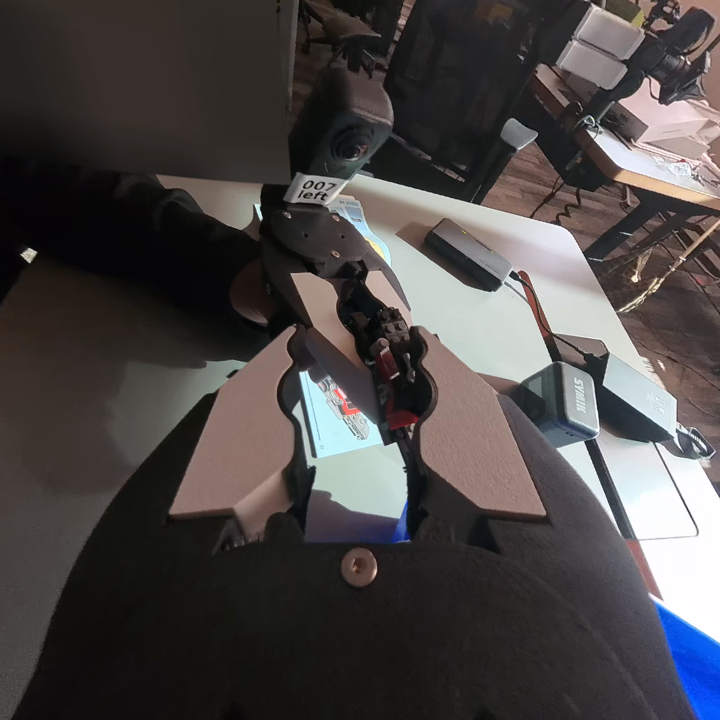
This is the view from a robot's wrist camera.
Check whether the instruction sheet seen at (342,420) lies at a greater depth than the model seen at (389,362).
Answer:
Yep.
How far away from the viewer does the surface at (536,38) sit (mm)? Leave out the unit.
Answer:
830
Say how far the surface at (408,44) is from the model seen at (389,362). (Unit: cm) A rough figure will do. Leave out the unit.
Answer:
140
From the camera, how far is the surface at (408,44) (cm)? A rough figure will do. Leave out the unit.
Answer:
104
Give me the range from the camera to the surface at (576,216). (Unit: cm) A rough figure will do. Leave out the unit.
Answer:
268
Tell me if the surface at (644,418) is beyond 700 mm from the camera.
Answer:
Nope.
